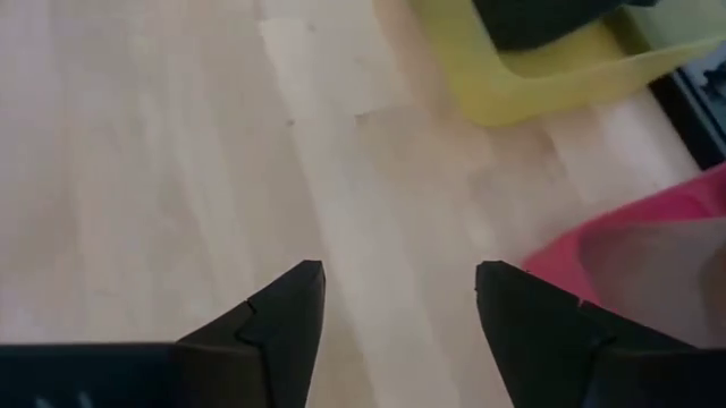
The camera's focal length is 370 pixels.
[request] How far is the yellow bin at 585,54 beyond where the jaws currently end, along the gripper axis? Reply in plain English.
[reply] Projected onto the approach axis, the distance from the fingertips to the yellow bin at 585,54 comes to 24 centimetres.
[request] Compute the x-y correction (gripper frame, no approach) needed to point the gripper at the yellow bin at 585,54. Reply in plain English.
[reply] To center the yellow bin at 585,54 on the tool axis, the gripper moves 18 centimetres right and 7 centimetres up.
